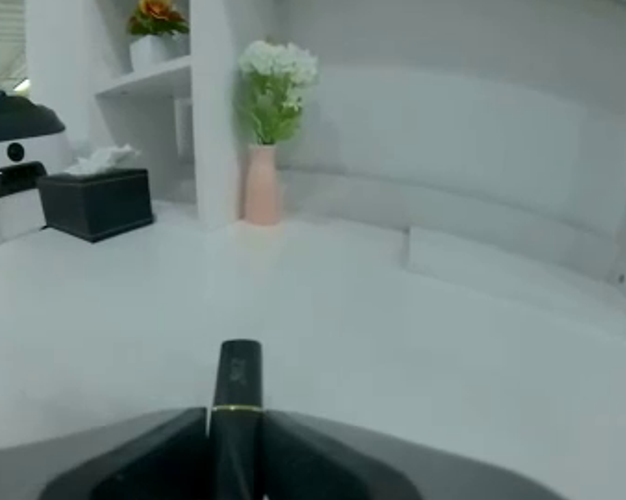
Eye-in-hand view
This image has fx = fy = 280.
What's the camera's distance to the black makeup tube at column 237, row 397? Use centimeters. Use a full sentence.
The camera sees the black makeup tube at column 237, row 397 at a depth of 10.2 cm.
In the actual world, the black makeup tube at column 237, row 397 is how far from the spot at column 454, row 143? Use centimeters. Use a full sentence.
Going straight from the black makeup tube at column 237, row 397 to the spot at column 454, row 143 covers 53.6 cm.
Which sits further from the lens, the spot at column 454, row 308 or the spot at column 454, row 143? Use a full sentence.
Of the two, the spot at column 454, row 143 and the spot at column 454, row 308, the farther is the spot at column 454, row 143.
